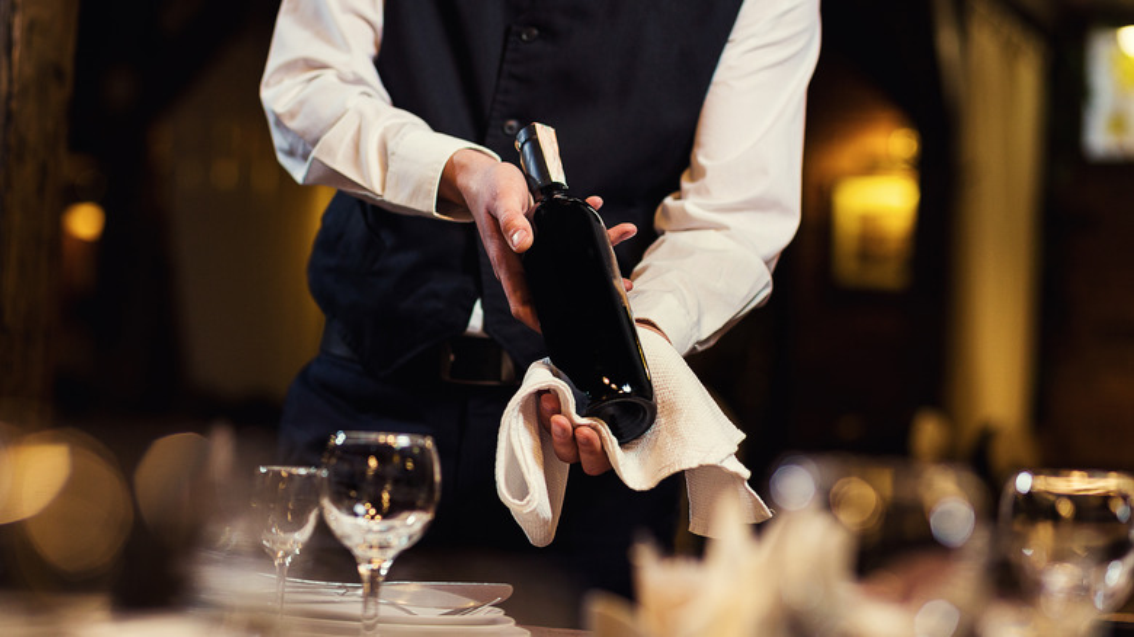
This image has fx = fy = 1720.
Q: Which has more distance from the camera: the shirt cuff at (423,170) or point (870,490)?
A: shirt cuff at (423,170)
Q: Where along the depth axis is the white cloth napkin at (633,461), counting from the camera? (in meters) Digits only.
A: 1.45
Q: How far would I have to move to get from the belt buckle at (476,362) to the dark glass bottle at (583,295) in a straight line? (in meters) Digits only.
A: 0.33
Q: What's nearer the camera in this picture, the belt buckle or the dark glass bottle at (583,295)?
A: dark glass bottle
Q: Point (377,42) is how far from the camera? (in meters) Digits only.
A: 1.82
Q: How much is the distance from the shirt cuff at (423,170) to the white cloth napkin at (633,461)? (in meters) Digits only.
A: 0.36
